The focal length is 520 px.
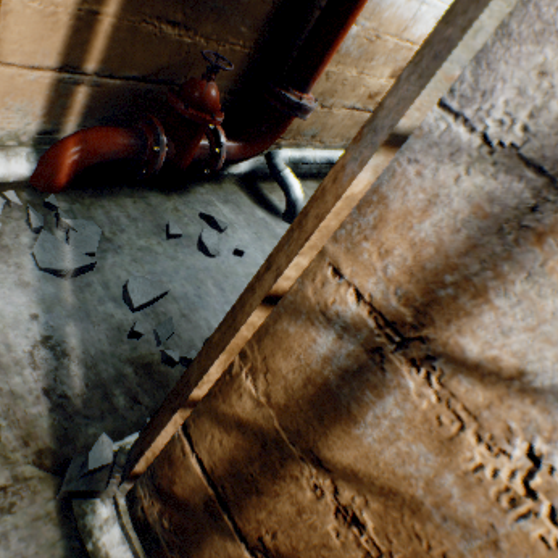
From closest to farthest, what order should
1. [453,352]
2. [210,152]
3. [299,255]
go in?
[453,352] < [299,255] < [210,152]

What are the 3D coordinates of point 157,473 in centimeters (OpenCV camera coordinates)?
(-35, 54, 146)

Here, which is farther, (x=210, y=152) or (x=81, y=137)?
(x=210, y=152)

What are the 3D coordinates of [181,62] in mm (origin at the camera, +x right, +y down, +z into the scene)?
(-559, -1235, 2782)

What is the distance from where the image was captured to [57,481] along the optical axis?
1.68 m

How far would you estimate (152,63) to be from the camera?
2.65 m

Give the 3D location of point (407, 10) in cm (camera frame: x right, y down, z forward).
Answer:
(90, -197, 381)

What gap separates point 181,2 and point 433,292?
7.45ft

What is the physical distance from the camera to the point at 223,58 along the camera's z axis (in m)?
2.89

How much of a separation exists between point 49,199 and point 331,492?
209 centimetres

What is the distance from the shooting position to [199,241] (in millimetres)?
2988

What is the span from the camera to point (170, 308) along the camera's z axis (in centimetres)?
252

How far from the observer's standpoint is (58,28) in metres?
2.15

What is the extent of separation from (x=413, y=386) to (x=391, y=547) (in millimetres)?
309

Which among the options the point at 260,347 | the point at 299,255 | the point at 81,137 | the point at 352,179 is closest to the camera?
the point at 352,179

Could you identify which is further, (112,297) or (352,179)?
(112,297)

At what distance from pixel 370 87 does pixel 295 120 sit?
0.78 meters

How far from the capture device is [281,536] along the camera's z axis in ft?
3.87

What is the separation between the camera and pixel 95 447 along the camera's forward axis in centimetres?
163

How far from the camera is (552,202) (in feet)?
2.50

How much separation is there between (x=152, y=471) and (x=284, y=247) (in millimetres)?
805

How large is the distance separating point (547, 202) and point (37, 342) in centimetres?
184

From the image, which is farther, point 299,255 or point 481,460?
point 299,255
